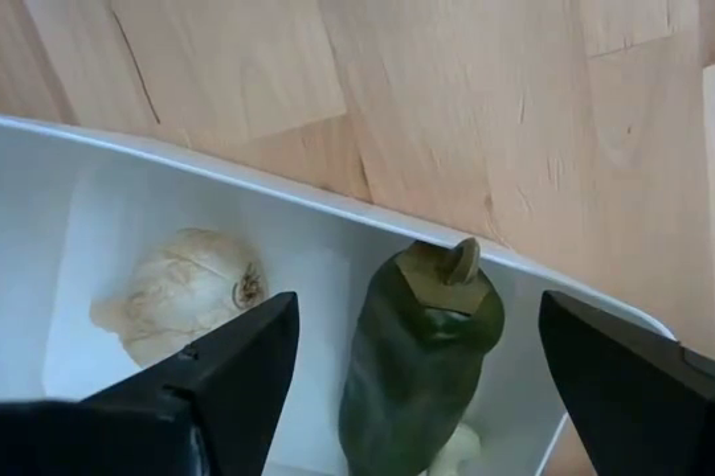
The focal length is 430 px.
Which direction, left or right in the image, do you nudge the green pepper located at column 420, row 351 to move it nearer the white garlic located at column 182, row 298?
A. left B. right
A
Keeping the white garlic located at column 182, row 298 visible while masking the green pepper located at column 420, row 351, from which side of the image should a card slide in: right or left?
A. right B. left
A
